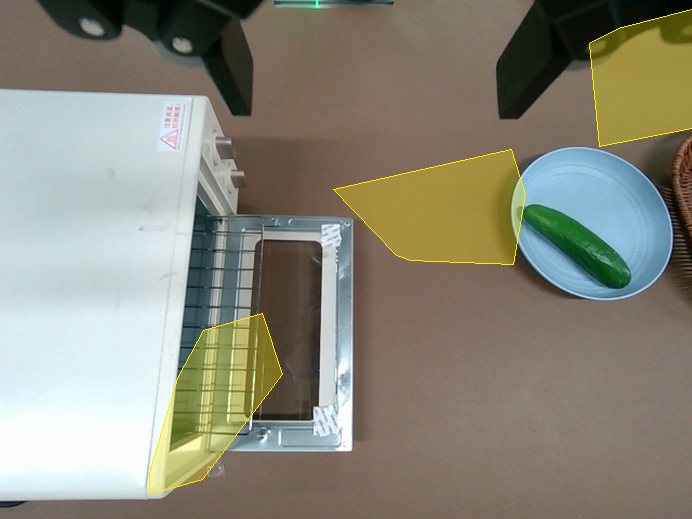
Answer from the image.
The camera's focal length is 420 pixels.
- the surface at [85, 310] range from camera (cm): 34
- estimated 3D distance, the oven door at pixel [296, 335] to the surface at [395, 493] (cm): 23
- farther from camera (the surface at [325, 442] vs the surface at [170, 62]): surface at [170, 62]
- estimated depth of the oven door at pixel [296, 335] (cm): 55
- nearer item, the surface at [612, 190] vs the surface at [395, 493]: surface at [395, 493]
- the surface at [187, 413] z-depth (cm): 47
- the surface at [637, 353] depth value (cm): 55
